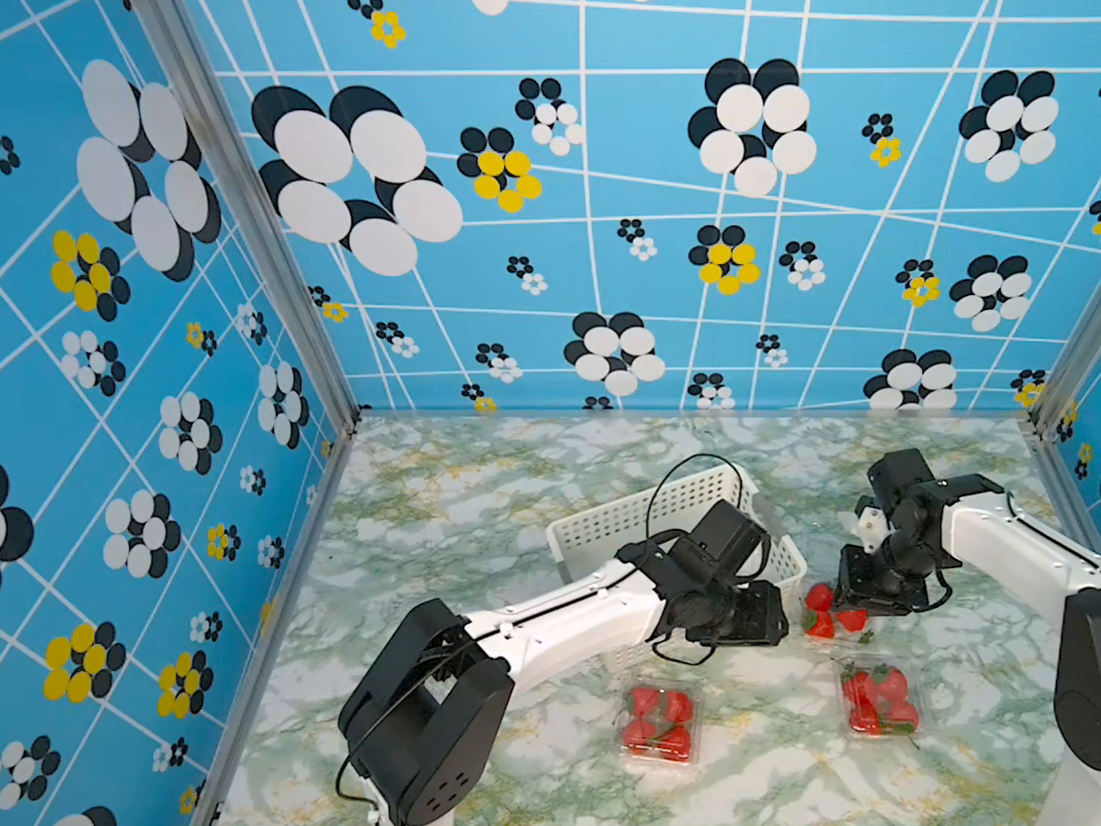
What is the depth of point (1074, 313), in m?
1.115
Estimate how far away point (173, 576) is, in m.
0.835
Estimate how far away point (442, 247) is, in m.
1.029
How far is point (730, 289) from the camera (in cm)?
109.3
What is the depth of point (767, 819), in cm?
82.7
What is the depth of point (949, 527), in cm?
67.9
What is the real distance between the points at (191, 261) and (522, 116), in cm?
43.3
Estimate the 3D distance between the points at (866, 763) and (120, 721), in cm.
81.9
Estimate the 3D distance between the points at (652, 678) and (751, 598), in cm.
22.4
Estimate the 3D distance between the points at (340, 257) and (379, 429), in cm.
29.2
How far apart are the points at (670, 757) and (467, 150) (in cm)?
78.6
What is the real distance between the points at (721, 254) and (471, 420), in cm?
49.6
